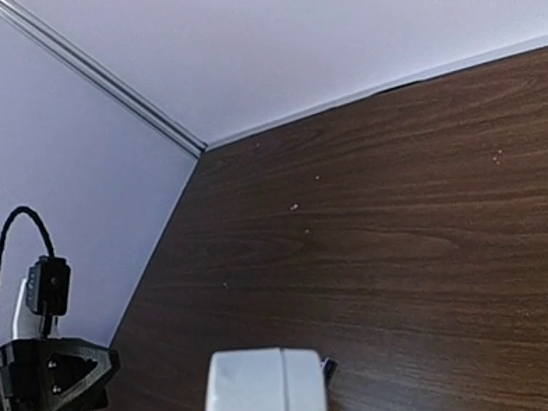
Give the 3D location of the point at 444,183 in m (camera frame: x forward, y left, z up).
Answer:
(0.457, -0.171, 0.023)

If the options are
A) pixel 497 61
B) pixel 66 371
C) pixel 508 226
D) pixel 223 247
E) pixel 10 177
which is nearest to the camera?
pixel 66 371

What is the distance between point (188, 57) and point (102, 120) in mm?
243

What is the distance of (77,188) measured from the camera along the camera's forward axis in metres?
0.837

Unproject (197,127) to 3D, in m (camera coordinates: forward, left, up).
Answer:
(0.964, 0.158, 0.162)

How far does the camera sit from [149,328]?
0.713 metres

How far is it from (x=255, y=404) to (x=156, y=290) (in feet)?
2.407

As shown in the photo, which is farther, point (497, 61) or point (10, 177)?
point (10, 177)

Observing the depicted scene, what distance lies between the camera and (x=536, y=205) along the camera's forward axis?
0.364 m

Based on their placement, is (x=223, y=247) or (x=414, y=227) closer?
(x=414, y=227)

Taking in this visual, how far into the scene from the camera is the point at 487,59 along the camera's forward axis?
509 mm

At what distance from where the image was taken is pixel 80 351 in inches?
13.50

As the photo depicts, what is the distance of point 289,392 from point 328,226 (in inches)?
18.98

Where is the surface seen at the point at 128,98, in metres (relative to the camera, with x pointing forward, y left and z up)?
(0.917, 0.293, 0.221)

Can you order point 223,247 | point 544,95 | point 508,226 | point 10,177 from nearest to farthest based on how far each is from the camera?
point 508,226
point 544,95
point 223,247
point 10,177

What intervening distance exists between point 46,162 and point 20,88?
0.154m

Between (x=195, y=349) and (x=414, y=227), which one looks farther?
(x=195, y=349)

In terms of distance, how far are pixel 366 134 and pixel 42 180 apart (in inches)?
22.72

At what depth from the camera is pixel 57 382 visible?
34.2cm

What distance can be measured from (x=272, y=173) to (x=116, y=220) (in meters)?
0.353

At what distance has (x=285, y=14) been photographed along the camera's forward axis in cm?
61.4

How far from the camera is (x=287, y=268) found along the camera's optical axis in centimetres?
55.9

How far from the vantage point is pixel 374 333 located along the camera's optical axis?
41.6cm
